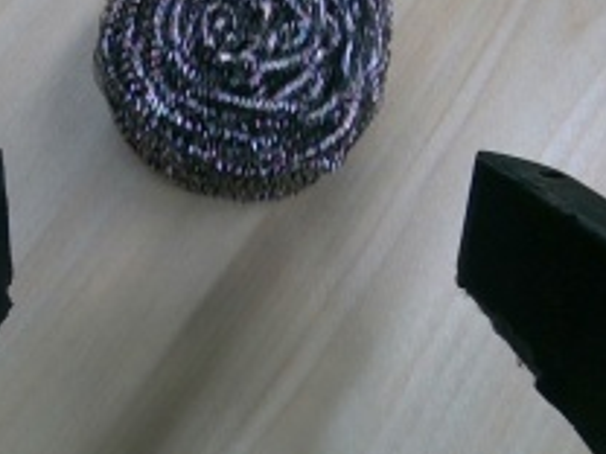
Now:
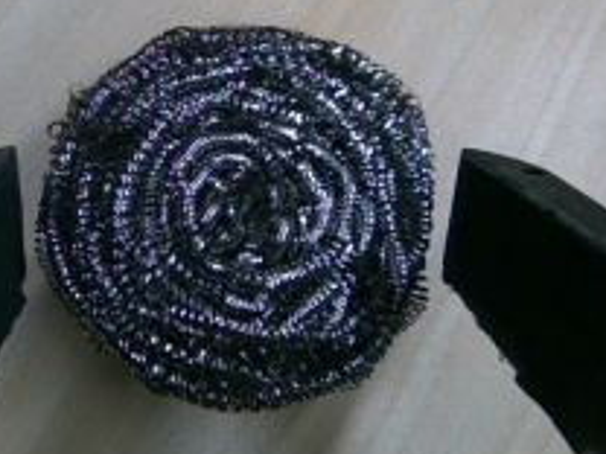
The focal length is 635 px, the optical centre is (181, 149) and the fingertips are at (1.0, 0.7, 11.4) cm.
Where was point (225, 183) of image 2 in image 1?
[232, 8]
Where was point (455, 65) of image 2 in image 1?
out of view
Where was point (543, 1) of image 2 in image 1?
out of view
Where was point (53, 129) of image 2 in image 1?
out of view
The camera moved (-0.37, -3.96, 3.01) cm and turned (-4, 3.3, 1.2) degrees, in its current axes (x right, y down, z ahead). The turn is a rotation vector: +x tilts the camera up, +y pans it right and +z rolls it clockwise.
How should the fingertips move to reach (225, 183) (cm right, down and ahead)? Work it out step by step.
Match in image 1: (232, 8)
Lens distortion: small
With the camera's turn undone = (232, 8) rotated by (4, -3.3, -1.2) degrees = (192, -40)
Shift in y = -40 − 183 = -223 px
Pixels from centre = -40 − 149 = -189 px
Depth = (focal length × move down − pixels from centre × move ahead) / shift = (635 × (-3.96) − (-189) × 3.01) / (-223) = (-2514.6 − (-568.89)) / (-223) = -1945.71 / (-223) = 8.7 cm
Right of the camera = (x − centre x) × depth / focal length = (225 − 181) × 8.7 / 635 = 0.6 cm
Down from the camera = (y − centre y) × depth / focal length = (183 − 149) × 8.7 / 635 = 0.5 cm
Offset = (right, down, depth) − fingertips = (0.6, 0.5, 8.7) − (1.0, 0.7, 11.4) = (-0.4, -0.2, -2.7) cm
If I closed now, would that point be between the fingertips? maybe
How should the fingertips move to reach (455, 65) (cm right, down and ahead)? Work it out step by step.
Match in image 1: out of view, so can't triangulate
Estimated depth ≈ 13.4 cm
Right of the camera = (x − centre x) × depth / focal length = (455 − 181) × 13.4 / 635 = 5.8 cm
Down from the camera = (y − centre y) × depth / focal length = (65 − 149) × 13.4 / 635 = -1.8 cm
Offset = (right, down, depth) − fingertips = (5.8, -1.8, 13.4) − (1.0, 0.7, 11.4) = (4.8, -2.5, 2.0) cm
If I closed now, would that point be between the fingertips? no
